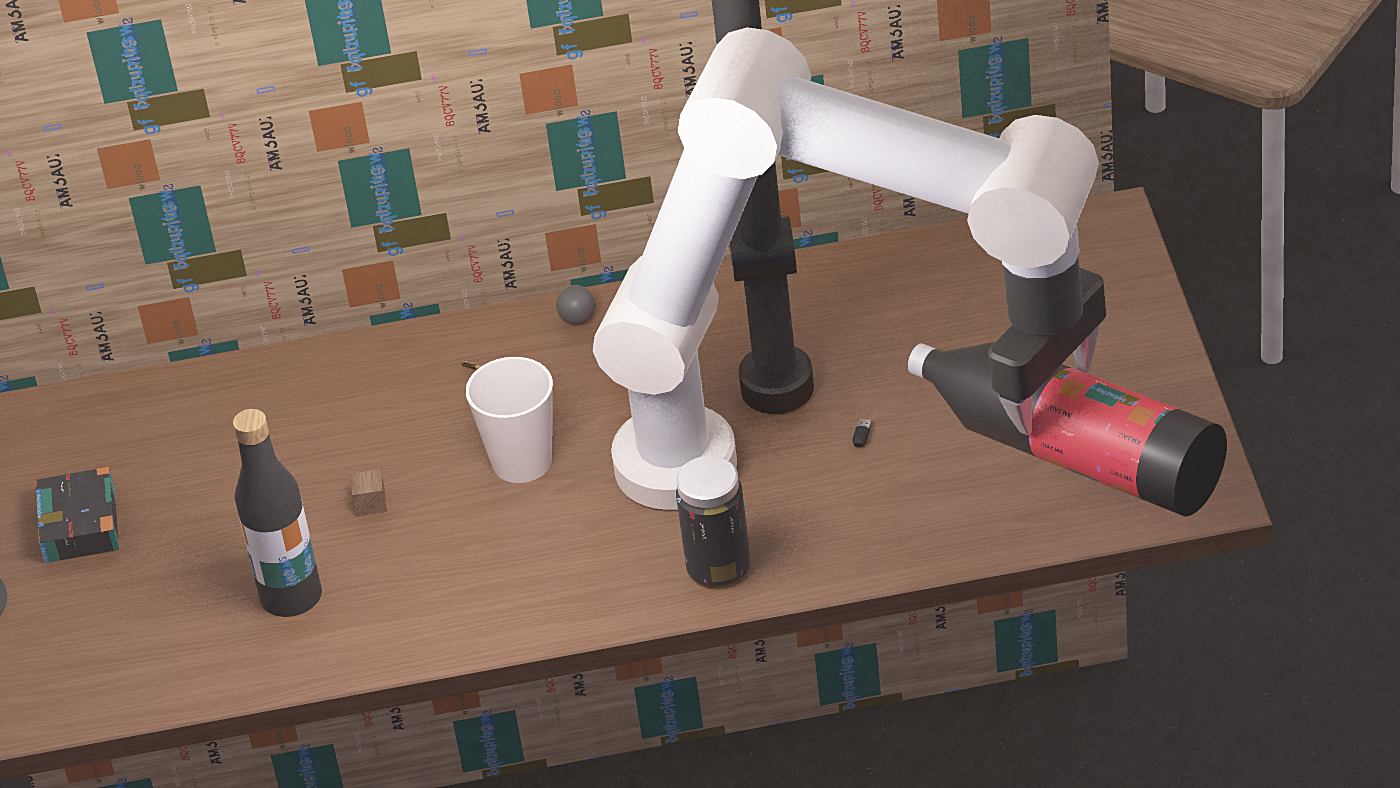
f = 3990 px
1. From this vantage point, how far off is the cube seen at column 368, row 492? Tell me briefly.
Somewhere near 3.85 metres.
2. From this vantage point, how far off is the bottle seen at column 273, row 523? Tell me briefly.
Somewhere near 3.70 metres.
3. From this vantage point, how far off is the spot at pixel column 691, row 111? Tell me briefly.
Somewhere near 3.47 metres.
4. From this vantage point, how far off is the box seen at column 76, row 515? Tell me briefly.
Somewhere near 3.86 metres.
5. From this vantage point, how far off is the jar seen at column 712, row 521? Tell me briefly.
Somewhere near 3.69 metres.
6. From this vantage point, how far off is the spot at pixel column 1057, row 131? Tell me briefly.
Somewhere near 3.47 metres.
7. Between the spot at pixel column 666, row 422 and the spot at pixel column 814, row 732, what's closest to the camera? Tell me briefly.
The spot at pixel column 666, row 422, I think.
